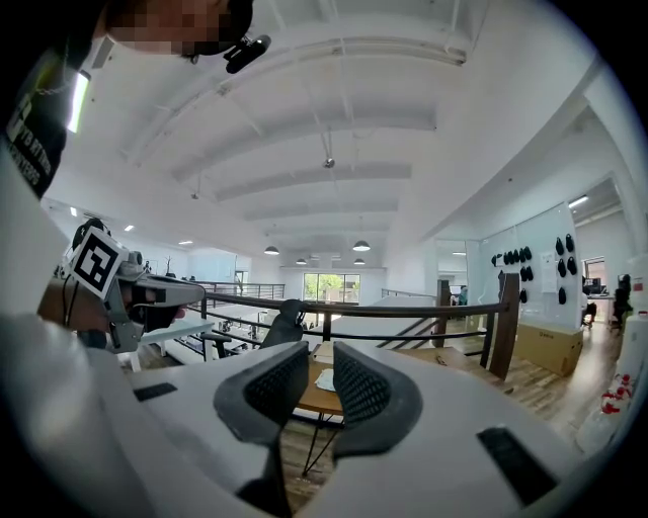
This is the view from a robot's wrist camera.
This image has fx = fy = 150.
Question: distance from camera to the pack at pixel (x=324, y=381)?
Answer: Approx. 1.8 feet

Question: What is the distance between the camera and the point at (x=424, y=276)?
Answer: Approx. 10.3 feet

Question: nearer the camera? the point at (x=351, y=176) or the point at (x=251, y=300)
Answer: The point at (x=251, y=300)

Question: So how far away from us is the point at (x=431, y=252) in this picture?
Answer: Approx. 10.3 feet

Question: Distance from camera to the point at (x=235, y=218): does it exceed 30 feet? Answer yes or no.
Answer: No

Question: Is the point at (x=301, y=167) nearer to the camera than the point at (x=422, y=160), or the other way round?
Answer: The point at (x=422, y=160)

Question: Could you work out the distance between the point at (x=301, y=167) and the pack at pixel (x=324, y=381)?
Answer: Approx. 12.4 feet

